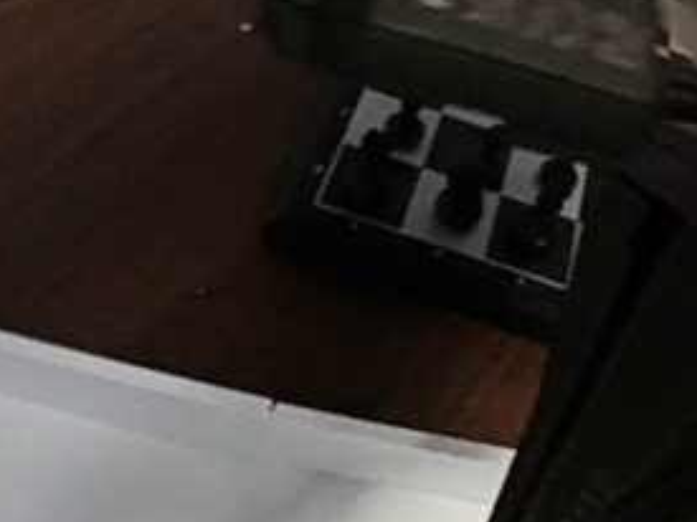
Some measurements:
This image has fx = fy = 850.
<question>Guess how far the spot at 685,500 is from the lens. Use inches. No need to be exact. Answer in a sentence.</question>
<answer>In this image, the depth of the spot at 685,500 is roughly 6 inches.</answer>
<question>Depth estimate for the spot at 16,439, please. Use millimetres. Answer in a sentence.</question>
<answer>Seen from the camera, the spot at 16,439 lies at a depth of 258 millimetres.</answer>
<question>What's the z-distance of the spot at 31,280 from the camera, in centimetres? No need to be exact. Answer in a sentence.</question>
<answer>From the viewpoint of this photo, the spot at 31,280 is 29 centimetres away.</answer>
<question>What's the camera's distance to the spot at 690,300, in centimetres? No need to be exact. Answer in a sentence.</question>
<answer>From the viewpoint of this photo, the spot at 690,300 is 13 centimetres away.</answer>
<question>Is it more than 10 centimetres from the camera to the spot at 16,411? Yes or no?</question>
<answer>Yes</answer>
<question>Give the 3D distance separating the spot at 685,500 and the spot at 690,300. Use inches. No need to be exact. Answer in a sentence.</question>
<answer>In the real scene, the spot at 685,500 and the spot at 690,300 are separated by 2 inches, point to point.</answer>
